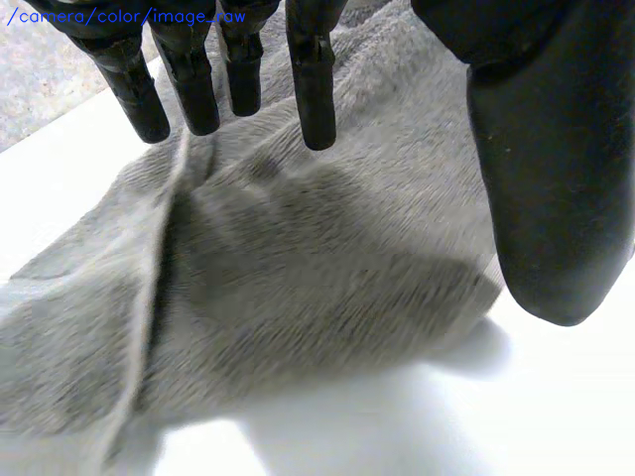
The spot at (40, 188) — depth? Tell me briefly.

477 mm.

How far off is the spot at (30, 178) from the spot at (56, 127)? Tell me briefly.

156 mm

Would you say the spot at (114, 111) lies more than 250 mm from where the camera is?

Yes

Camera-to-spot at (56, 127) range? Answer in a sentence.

The depth is 619 mm.

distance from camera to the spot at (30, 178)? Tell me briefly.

506 mm.

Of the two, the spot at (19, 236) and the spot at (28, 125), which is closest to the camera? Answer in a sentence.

The spot at (19, 236) is closer.

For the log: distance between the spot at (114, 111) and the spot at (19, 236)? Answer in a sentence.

It's about 252 mm.

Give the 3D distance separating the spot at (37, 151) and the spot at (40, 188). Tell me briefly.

roughly 134 mm

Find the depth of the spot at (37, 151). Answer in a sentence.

It's about 569 mm away.

